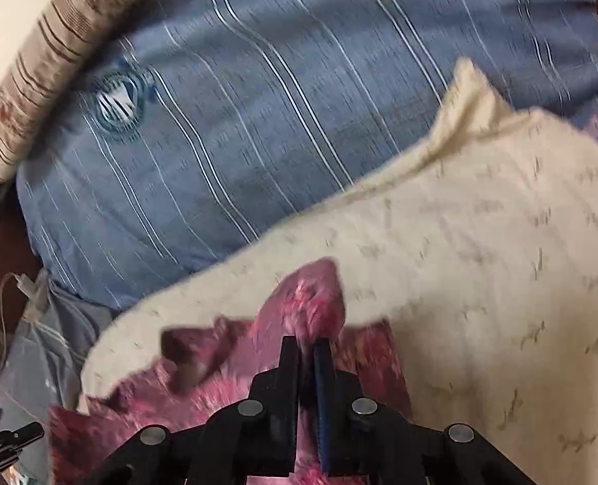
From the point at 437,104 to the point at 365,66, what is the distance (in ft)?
0.294

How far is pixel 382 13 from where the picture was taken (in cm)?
27.5

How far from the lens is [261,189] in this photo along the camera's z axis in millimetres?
406

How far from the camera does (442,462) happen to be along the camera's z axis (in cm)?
6.0

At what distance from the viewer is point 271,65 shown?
1.113 feet

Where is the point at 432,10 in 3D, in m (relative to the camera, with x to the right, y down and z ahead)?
(0.146, -0.261, 0.257)

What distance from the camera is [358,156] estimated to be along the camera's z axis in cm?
35.9

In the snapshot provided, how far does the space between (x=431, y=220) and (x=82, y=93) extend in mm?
548

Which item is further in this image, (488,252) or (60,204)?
(60,204)

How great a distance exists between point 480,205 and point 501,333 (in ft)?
0.398

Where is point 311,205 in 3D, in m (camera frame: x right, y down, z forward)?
(0.016, -0.047, 0.400)

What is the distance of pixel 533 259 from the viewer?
0.182 m

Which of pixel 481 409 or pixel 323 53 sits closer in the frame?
pixel 481 409

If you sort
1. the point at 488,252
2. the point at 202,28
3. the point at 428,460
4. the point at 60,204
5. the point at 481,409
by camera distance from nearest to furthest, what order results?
the point at 428,460, the point at 481,409, the point at 488,252, the point at 202,28, the point at 60,204

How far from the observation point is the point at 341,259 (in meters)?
0.301

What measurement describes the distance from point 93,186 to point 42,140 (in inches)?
7.35

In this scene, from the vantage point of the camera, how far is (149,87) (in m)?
0.376
